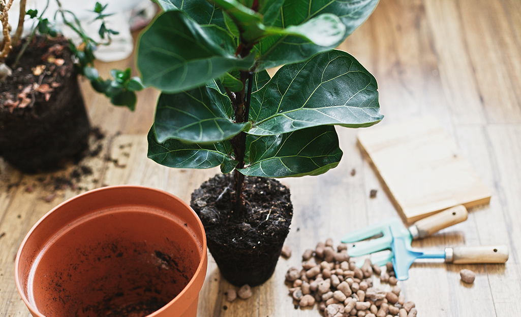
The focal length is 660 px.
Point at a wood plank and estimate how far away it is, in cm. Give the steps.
Pixel: (421, 168)
Opposite edges: (363, 130), (479, 204)
Apparent size = sqrt((479 - 363)**2 + (204 - 130)**2) = 138 px
Real size ~ 21.1 cm
Distance from the camera = focal length * real size / apparent size = 660 * 21.1 / 138 = 100.9 cm
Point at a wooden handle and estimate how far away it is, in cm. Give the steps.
Pixel: (480, 254)
Opposite edges: (446, 253), (508, 253)
Apparent size = 508 - 446 = 62 px
Real size ~ 8.4 cm
Distance from the camera = focal length * real size / apparent size = 660 * 8.4 / 62 = 89.4 cm
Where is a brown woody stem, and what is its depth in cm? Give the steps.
Pixel: (242, 151)
Opposite edges: (237, 212), (248, 72)
Apparent size = sqrt((248 - 237)**2 + (212 - 72)**2) = 140 px
Real size ~ 15.9 cm
Distance from the camera = focal length * real size / apparent size = 660 * 15.9 / 140 = 75.0 cm
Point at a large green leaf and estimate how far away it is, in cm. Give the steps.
Pixel: (316, 96)
Opposite edges: (250, 109), (376, 85)
Apparent size = sqrt((376 - 250)**2 + (109 - 85)**2) = 128 px
Real size ~ 13.6 cm
Distance from the camera = focal length * real size / apparent size = 660 * 13.6 / 128 = 70.1 cm
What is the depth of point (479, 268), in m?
0.899
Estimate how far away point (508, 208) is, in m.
0.965
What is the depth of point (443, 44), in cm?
124.1
